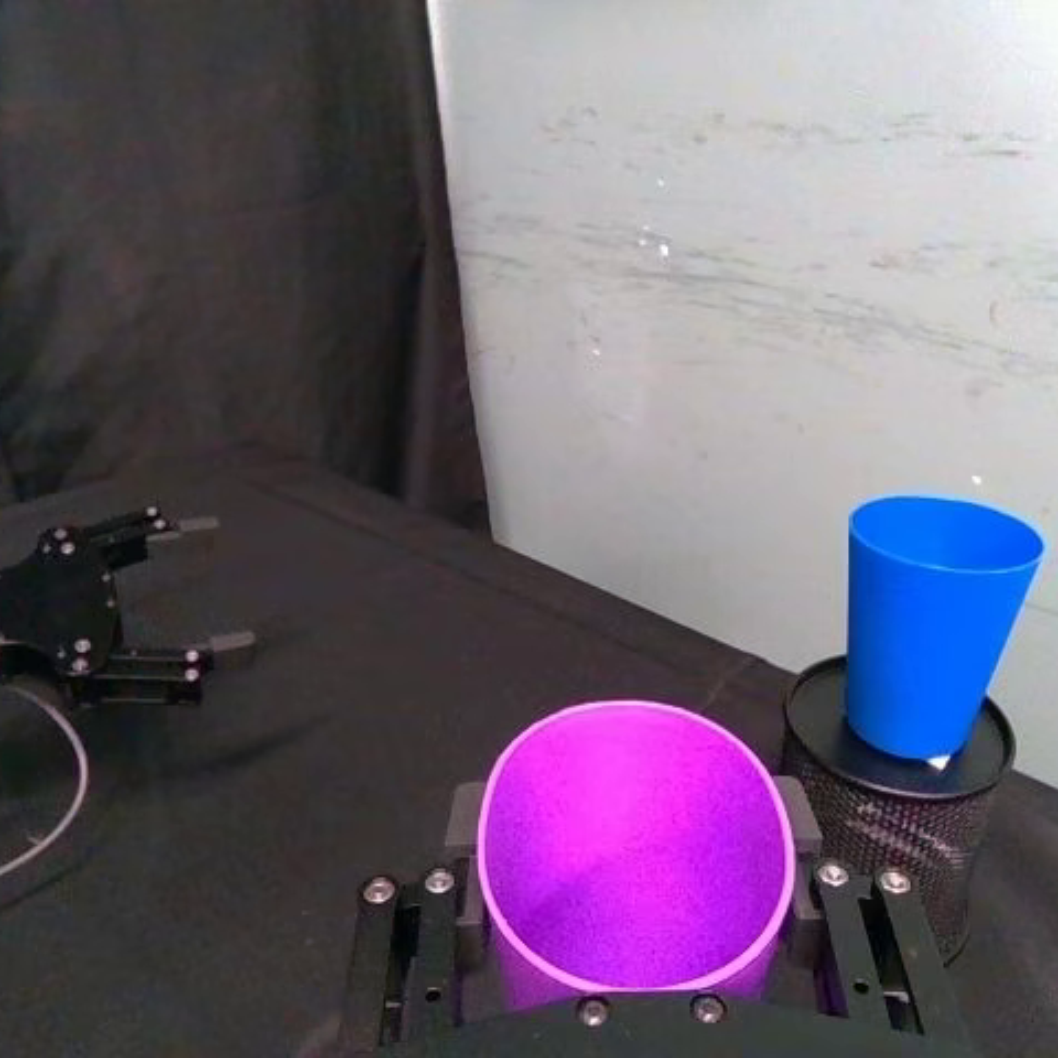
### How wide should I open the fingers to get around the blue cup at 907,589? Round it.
5 cm

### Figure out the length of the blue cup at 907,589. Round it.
10 cm

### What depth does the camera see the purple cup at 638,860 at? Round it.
17 cm

